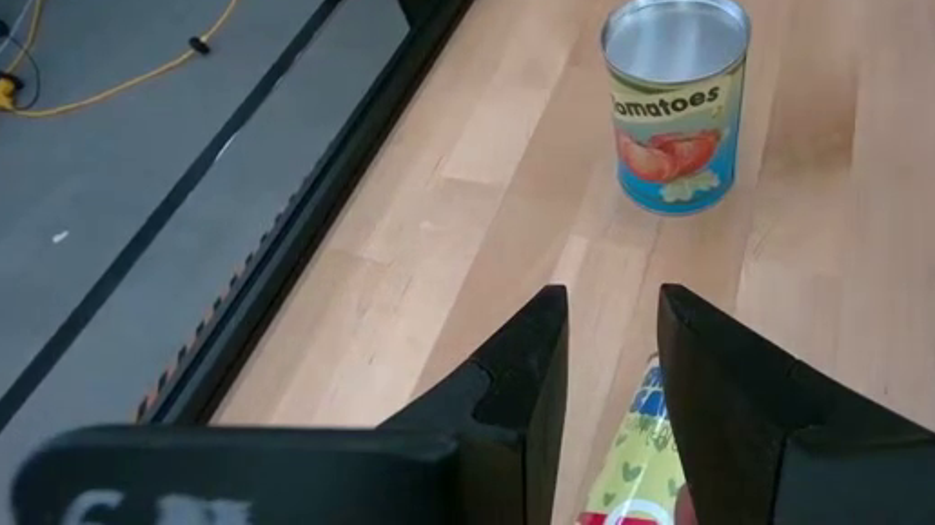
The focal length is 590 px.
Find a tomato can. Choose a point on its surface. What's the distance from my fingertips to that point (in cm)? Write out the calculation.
Where the fingertips would meet: at (610, 306), depth ≈ 11.0 cm
Tomato can: at (676, 100), depth ≈ 26.0 cm
Forward = object depth - fingertip depth = 26.0 - 11.0 = 15.0 cm
Right of the fingertips ≈ 4.3 cm
Down from the fingertips ≈ -6.5 cm
Straight-line distance = sqrt(forward^2 + right^2 + down^2) = sqrt(15.0^2 + 4.3^2 + (-6.5)^2) = 16.9 cm
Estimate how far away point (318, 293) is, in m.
0.339
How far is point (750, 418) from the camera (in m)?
0.066
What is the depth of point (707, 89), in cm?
25.7
